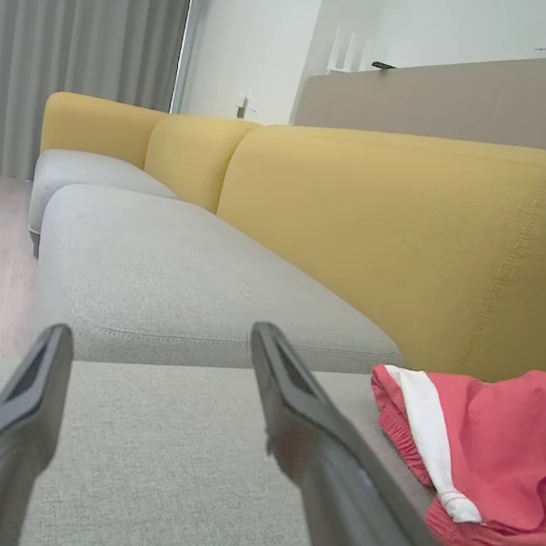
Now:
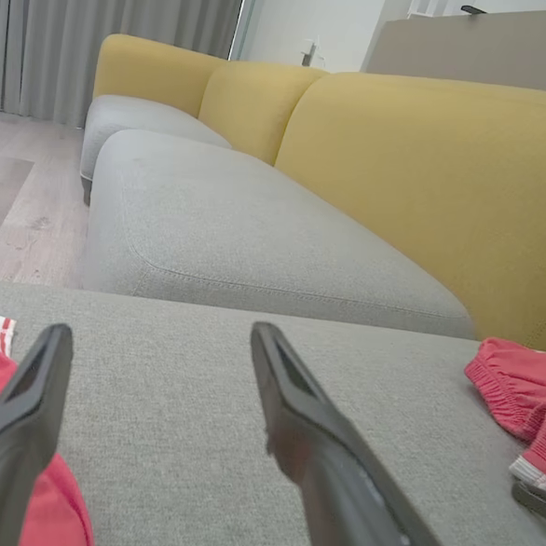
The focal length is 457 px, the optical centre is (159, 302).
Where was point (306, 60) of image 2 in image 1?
[240, 112]
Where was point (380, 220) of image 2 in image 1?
[315, 261]
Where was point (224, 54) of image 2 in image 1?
[165, 107]
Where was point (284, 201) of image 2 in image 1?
[222, 250]
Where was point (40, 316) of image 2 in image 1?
out of view
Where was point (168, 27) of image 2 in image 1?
[110, 82]
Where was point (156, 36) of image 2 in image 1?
[100, 92]
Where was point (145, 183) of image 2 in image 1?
[88, 240]
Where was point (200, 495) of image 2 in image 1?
out of view
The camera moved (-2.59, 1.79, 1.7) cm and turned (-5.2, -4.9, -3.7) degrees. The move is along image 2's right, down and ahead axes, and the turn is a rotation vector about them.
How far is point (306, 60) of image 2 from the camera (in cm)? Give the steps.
In image 1: (240, 112)
Lens distortion: small
Without the rotation = (240, 112) rotated by (5.2, 4.9, 3.7) degrees = (300, 64)
Disparity in x = 300 - 306 = -6 px, too small to triangulate
Depth by eye ≈ 211.8 cm
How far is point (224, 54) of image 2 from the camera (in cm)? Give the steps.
In image 1: (165, 107)
Lens distortion: small
Without the rotation = (165, 107) rotated by (5.2, 4.9, 3.7) degrees = (220, 57)
Disparity in x = 220 - 224 = -4 px, too small to triangulate
Depth by eye ≈ 328.7 cm
